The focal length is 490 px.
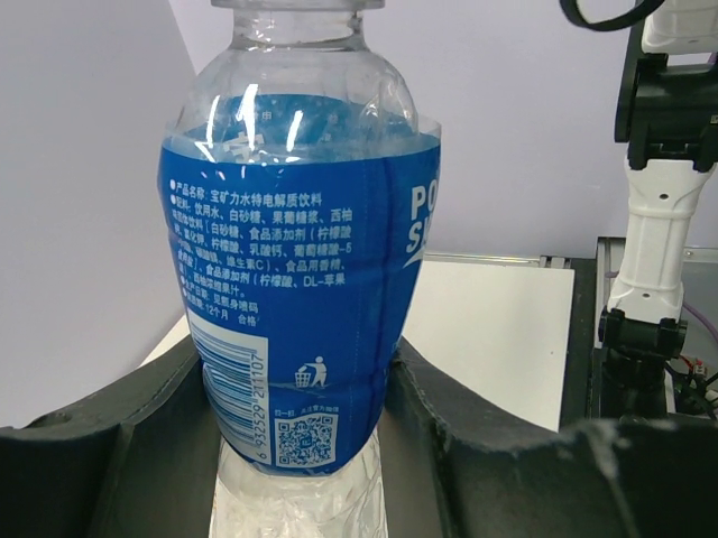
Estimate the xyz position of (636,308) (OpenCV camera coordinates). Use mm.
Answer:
(294, 43, 539)

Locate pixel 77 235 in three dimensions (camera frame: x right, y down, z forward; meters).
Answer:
(-0.450, -0.053, 0.740)

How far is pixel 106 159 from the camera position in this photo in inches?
30.60

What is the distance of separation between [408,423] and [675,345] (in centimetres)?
57.4

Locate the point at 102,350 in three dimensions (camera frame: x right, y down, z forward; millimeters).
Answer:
(-441, 140, 796)

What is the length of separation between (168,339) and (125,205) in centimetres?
26.7

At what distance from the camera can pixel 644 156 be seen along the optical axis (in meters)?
0.43

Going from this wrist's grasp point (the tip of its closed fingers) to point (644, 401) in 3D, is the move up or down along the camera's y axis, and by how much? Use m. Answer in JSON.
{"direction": "down", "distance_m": 0.143}

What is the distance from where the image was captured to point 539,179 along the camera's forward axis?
2.801 ft

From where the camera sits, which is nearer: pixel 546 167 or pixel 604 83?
pixel 604 83

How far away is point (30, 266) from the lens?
0.67 meters

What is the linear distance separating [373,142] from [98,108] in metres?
0.84

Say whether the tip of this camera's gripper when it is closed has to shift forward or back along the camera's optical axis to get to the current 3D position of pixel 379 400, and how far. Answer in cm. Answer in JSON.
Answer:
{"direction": "back", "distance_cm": 3.9}

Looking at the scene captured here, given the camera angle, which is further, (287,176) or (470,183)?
(470,183)

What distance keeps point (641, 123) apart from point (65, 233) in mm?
756

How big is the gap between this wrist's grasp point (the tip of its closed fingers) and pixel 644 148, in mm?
399

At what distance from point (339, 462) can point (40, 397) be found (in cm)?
77.7

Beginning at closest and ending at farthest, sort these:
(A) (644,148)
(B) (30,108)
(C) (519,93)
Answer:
(A) (644,148) → (B) (30,108) → (C) (519,93)

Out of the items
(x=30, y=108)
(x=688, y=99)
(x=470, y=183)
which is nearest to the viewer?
(x=688, y=99)

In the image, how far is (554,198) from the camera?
0.86 metres

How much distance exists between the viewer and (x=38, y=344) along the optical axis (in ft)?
2.27

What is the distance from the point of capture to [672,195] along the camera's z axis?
1.473 ft

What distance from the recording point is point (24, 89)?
25.43 inches

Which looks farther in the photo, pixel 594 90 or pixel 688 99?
pixel 594 90

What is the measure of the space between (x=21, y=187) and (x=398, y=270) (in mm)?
752

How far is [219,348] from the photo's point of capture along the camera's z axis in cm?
9.4

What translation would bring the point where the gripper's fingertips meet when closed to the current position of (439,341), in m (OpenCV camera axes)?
(0.142, 0.096, 0.629)
